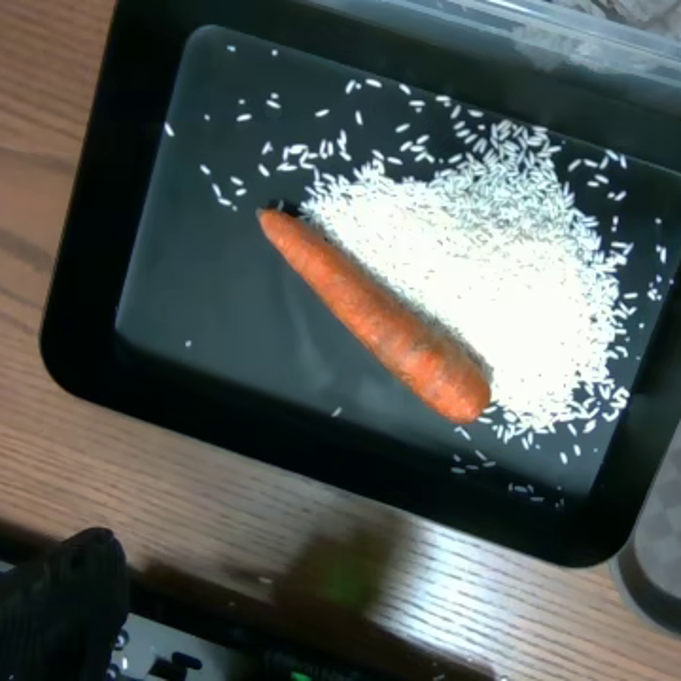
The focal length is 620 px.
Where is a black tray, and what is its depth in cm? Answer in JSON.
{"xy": [203, 386], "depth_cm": 30.5}
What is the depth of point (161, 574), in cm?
32.3
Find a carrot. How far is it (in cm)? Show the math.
Position in the image: (430, 362)
Endpoints: (265, 210), (482, 410)
Span in the image = sqrt((482 - 265)^2 + (410 - 210)^2) = 295 px
Real span ≈ 13.3 cm
Distance = focal length * real span / span in the image = 620 * 13.3 / 295 = 28.0 cm
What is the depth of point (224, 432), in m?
0.29
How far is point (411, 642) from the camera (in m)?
0.32
